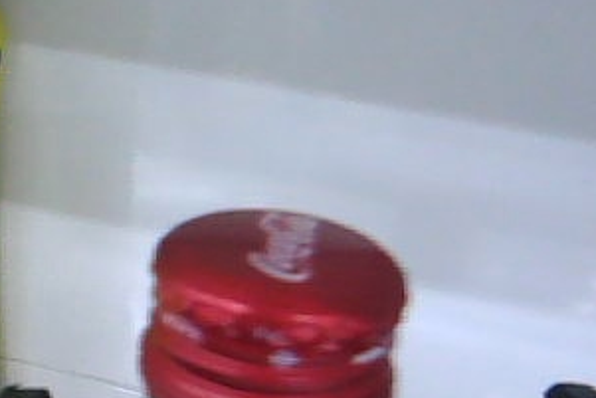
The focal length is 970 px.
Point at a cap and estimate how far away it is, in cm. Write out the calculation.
Pixel: (278, 311)
Edges: (153, 315), (390, 345)
Size in the image = √((390 − 153)² + (345 − 315)²) = 239 px
Real size ≈ 2.4 cm
Distance = focal length × real size / size in the image = 970 × 2.4 / 239 = 9.7 cm
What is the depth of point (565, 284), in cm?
34.0
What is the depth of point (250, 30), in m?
0.34
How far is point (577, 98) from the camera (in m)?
0.32
